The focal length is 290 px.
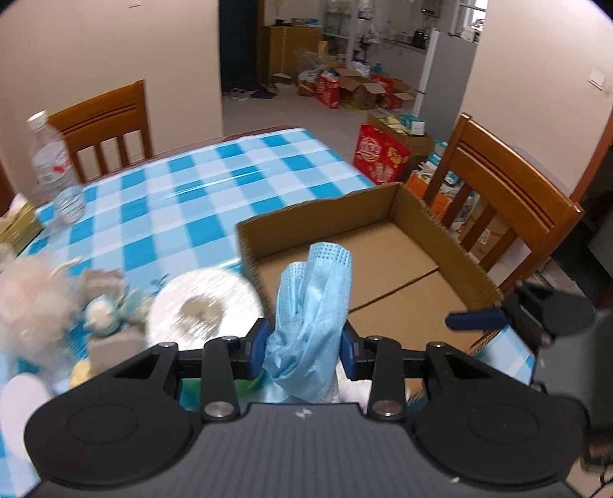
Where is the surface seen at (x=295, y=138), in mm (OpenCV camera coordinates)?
(-19, -282, 637)

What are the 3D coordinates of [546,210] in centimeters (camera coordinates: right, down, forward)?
(51.9, -10.1, 43.9)

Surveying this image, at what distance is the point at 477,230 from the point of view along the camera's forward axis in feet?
2.097

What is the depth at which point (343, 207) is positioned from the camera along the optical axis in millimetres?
380

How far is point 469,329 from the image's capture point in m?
0.196

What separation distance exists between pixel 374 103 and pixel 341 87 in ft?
1.476

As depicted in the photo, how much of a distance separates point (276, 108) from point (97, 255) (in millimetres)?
2829

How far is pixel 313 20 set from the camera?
9.288 ft

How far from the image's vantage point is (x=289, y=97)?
3020 millimetres

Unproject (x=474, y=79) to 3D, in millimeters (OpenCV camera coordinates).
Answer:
(1014, -1054, 1221)

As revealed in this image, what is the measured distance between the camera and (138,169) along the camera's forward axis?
52.7cm

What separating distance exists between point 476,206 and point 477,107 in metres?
0.613

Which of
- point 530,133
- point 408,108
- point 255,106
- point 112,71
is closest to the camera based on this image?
point 530,133

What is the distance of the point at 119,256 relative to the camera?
0.374 meters

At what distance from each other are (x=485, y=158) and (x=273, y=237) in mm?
571

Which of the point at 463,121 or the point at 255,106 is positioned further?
the point at 255,106

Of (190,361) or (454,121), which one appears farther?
(454,121)

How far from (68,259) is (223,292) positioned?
346 millimetres

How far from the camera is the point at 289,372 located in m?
0.124

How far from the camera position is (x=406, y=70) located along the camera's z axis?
3.530 meters

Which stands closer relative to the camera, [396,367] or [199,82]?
[396,367]

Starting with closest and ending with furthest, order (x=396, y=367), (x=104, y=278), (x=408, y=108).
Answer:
(x=396, y=367) → (x=104, y=278) → (x=408, y=108)

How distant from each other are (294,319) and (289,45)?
12.686 ft
